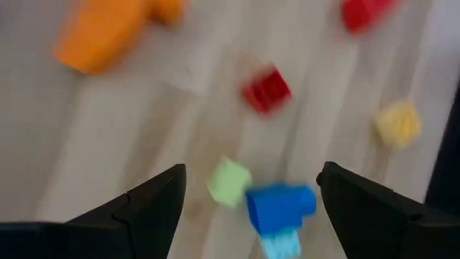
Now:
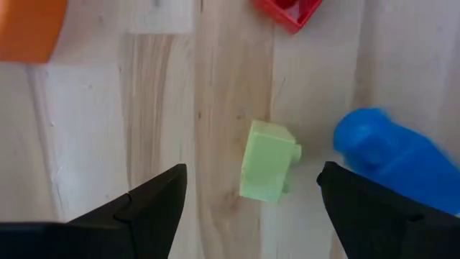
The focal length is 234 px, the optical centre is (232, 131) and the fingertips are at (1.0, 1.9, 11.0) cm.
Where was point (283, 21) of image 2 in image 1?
[256, 106]
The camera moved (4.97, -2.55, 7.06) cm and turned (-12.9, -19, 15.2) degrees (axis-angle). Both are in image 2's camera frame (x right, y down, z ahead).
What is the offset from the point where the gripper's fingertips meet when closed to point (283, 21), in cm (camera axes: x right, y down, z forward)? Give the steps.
In image 1: (256, 106)
Lens distortion: small
Corrected for the turn = (256, 106) rotated by (12.9, 19, -15.2) degrees = (327, 28)
Shift in x = 327 - 283 = 44 px
Pixels from centre = 327 - 232 = 95 px
Depth = (focal length * move right - pixels from centre * move ahead) / shift = (234 * 4.97 - 95 * 7.06) / 44 = (1162.98 - 670.7) / 44 = 492.28 / 44 = 11.2 cm
Right of the camera = (x - centre x) * depth / focal length = (283 - 232) * 11.2 / 234 = 2.4 cm
Down from the camera = (y - centre y) * depth / focal length = (21 - 131) * 11.2 / 234 = -5.3 cm
From the fingertips = (right, down, depth) - fingertips = (2.4, -5.3, 11.2) - (1.0, 1.9, 11.0) = (1.4, -7.2, 0.2) cm
If I closed now, would that point be between the fingertips? no
